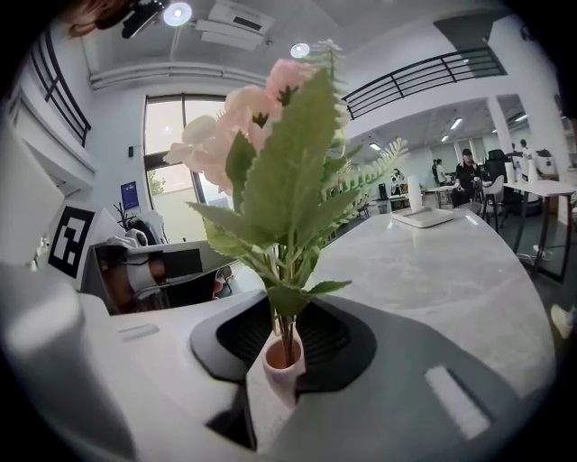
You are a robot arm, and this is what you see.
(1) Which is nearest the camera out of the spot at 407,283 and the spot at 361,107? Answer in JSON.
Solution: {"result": "spot at 407,283"}
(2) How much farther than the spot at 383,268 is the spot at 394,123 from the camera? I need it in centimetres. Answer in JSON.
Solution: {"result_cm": 216.0}
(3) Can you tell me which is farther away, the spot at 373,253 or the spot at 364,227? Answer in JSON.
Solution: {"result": "spot at 364,227"}
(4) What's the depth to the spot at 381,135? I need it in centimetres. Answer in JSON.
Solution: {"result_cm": 359.4}
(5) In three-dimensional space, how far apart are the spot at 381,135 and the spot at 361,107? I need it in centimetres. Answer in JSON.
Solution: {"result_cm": 135.8}
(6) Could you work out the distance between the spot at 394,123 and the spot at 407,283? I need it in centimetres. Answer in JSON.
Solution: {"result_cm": 443.5}
